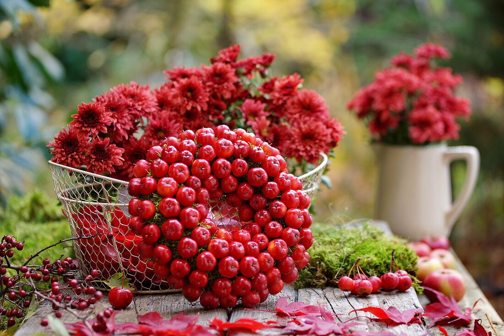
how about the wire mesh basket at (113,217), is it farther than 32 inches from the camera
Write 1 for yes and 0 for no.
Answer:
0
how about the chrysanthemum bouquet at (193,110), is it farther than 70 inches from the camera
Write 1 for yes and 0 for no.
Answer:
0
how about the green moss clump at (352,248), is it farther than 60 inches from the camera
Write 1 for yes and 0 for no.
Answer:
0
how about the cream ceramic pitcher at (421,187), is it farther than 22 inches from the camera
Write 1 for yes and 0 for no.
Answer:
1
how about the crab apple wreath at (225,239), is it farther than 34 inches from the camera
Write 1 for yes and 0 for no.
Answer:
0
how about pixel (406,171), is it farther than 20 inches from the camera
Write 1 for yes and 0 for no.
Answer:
1
